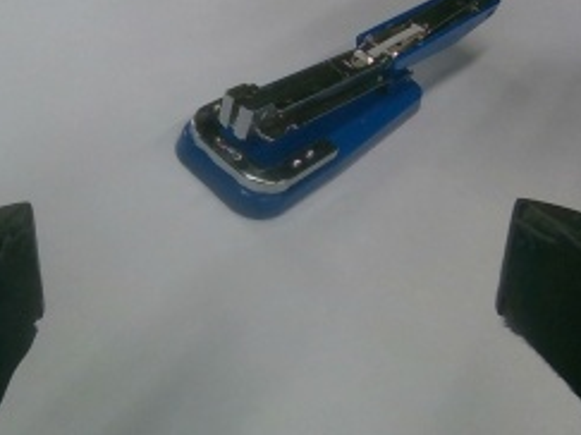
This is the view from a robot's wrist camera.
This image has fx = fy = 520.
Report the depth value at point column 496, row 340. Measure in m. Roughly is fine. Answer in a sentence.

Point column 496, row 340 lies at roughly 0.21 m from the camera.

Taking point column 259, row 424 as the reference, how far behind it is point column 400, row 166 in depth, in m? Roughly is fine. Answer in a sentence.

The additional distance from the camera to point column 400, row 166, beyond point column 259, row 424, is 0.09 m.

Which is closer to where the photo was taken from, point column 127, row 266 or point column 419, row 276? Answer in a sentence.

Looking at point column 127, row 266 and point column 419, row 276, the camera sits closer to point column 127, row 266.

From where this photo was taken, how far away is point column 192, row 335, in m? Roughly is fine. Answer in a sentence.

Point column 192, row 335 lies at roughly 0.17 m from the camera.

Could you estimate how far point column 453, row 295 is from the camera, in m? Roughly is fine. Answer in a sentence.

The scene depth at point column 453, row 295 is 0.21 m.

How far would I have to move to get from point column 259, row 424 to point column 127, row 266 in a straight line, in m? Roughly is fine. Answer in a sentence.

The straight-line distance between point column 259, row 424 and point column 127, row 266 is 0.07 m.

